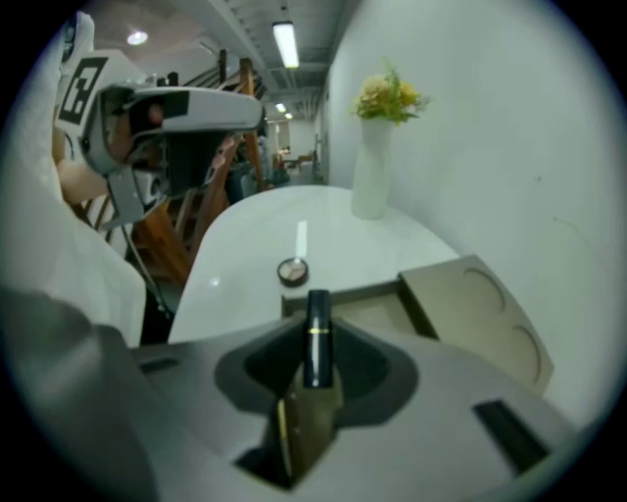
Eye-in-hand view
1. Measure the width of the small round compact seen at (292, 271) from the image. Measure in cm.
Close to 4.6 centimeters.
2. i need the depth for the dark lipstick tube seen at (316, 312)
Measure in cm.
Somewhere near 11.3 centimeters.
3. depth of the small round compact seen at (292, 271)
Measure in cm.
Roughly 21.9 centimeters.
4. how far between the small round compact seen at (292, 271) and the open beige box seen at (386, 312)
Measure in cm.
The distance is about 14.5 centimeters.
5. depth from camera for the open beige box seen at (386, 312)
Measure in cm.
Close to 17.4 centimeters.
